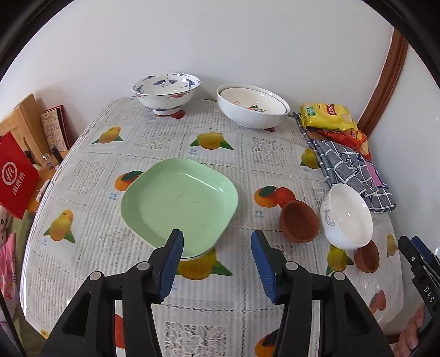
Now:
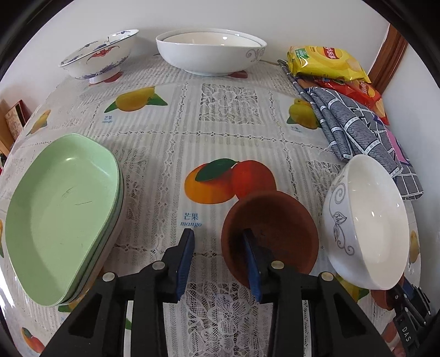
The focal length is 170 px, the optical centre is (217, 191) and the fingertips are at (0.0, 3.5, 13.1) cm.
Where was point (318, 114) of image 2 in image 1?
[318, 159]
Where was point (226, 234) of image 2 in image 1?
[277, 221]
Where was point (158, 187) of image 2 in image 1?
[241, 198]
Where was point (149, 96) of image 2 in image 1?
[220, 141]
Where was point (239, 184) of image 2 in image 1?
[279, 198]
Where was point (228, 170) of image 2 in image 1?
[273, 191]
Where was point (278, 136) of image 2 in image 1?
[296, 174]
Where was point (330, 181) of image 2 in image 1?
[323, 199]
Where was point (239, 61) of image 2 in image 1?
[273, 122]
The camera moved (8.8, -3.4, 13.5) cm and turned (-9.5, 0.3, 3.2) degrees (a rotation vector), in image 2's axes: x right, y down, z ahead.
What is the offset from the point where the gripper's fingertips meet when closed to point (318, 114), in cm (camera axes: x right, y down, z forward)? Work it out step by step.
Same point in image 1: (318, 159)
Lens distortion: too large to triangulate
Depth: about 20.8 cm
Right of the camera: about 15.5 cm
Down from the camera: about -11.8 cm
Offset = (right, down, depth) - fingertips = (15.5, -11.8, 20.8) - (0.0, 3.5, 13.1) = (15.5, -15.3, 7.7) cm
Between the fingers? no
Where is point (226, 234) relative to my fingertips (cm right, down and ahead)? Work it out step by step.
Same point in image 1: (277, 221)
Lens distortion: too large to triangulate
Depth: about 10.0 cm
Right of the camera = (x - centre x) * depth / focal length = (226 - 217) * 10.0 / 170 = 0.5 cm
Down from the camera = (y - centre y) * depth / focal length = (234 - 191) * 10.0 / 170 = 2.5 cm
Offset = (right, down, depth) - fingertips = (0.5, 2.5, 10.0) - (0.0, 3.5, 13.1) = (0.5, -1.0, -3.1) cm
Between the fingers? maybe
